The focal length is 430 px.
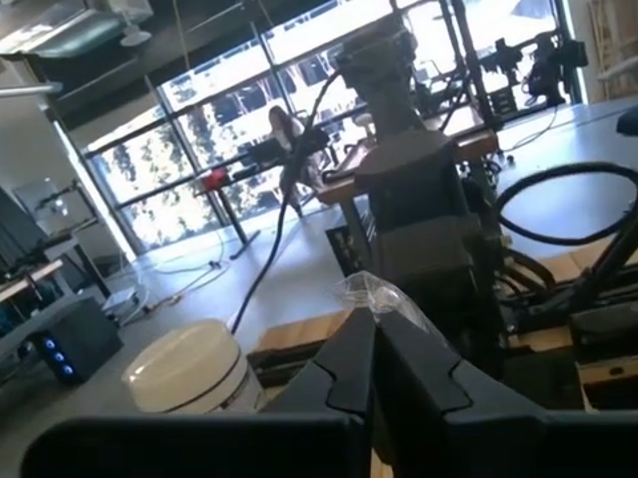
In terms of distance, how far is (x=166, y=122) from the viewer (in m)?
4.964

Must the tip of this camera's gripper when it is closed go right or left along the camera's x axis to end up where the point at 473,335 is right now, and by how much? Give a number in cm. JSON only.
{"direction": "right", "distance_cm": 6.3}

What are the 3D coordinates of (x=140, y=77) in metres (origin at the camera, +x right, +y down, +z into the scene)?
(-1.980, -1.795, 4.856)

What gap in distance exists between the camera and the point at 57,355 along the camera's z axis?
3287 mm

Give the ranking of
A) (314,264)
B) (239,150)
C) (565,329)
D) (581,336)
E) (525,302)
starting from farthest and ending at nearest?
(239,150), (314,264), (525,302), (565,329), (581,336)

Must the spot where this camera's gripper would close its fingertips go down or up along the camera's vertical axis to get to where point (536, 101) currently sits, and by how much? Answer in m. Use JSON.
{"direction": "up", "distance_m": 0.587}

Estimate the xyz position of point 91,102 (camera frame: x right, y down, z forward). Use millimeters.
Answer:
(-2626, -1574, 5061)

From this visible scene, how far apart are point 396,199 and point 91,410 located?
3.248m

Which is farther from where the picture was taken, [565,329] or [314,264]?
[314,264]

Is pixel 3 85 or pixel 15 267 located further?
pixel 3 85

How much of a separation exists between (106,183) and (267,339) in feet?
17.109

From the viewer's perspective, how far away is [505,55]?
221.9cm

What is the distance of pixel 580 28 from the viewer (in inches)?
159.93

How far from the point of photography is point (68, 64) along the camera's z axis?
496.3 centimetres

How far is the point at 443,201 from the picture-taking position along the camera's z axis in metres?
0.248

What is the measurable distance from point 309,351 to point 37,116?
221.18 inches

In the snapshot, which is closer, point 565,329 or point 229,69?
point 565,329

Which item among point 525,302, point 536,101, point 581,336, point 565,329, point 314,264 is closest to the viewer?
point 581,336

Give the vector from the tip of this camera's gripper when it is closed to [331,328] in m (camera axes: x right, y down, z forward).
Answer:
(0.008, 0.135, 0.637)

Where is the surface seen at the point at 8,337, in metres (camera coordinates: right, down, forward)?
(-2.252, 0.720, 3.183)

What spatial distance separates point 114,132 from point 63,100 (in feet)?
2.281

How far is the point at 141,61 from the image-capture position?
4800mm

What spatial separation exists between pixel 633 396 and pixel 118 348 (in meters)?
3.956

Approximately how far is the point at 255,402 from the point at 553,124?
4.696 m

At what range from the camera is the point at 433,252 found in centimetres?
20.2

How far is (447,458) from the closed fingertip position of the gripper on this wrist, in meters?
0.054

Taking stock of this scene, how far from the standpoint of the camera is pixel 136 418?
0.117ft
